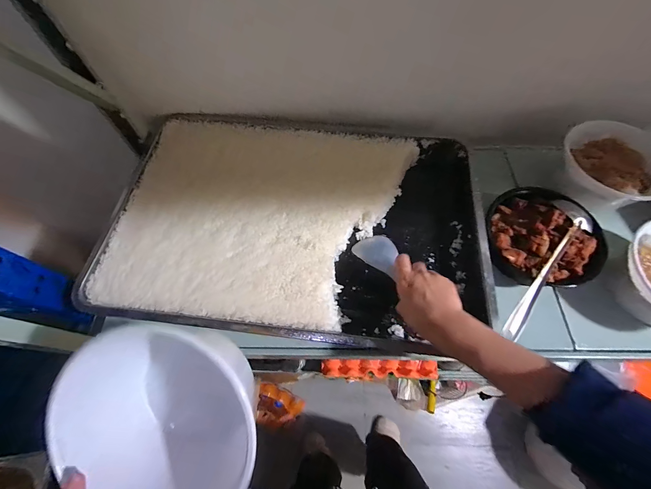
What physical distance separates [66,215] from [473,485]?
1.78 metres

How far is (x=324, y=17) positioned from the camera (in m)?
0.55

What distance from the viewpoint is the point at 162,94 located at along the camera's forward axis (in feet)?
1.78

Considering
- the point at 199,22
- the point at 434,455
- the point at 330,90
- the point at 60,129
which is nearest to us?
the point at 199,22

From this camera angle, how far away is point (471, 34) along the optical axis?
0.53 m

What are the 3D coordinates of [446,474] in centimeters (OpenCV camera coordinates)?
(49.7, 94.2, 120.1)

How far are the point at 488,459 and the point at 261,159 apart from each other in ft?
4.71

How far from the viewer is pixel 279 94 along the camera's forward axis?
0.62m

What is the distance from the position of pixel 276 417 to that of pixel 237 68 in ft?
3.95

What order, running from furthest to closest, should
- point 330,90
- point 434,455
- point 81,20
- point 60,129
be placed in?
point 434,455 > point 60,129 > point 330,90 > point 81,20

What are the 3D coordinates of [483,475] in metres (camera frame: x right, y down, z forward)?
(0.611, 0.891, 1.129)

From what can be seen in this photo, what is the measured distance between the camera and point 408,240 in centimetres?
50.5

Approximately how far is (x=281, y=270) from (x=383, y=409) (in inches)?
47.89

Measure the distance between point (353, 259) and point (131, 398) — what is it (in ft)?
1.08

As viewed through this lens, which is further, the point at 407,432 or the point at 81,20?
the point at 407,432

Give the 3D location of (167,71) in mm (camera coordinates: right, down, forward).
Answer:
(-286, -314, 525)

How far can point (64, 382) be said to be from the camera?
0.23 meters

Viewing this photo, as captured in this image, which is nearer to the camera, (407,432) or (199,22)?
(199,22)

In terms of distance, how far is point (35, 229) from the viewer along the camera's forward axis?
94.9cm

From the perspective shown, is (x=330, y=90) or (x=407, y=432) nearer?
(x=330, y=90)

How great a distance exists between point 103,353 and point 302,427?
127.1cm

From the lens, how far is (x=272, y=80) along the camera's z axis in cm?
61.0

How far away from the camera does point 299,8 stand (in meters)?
0.53
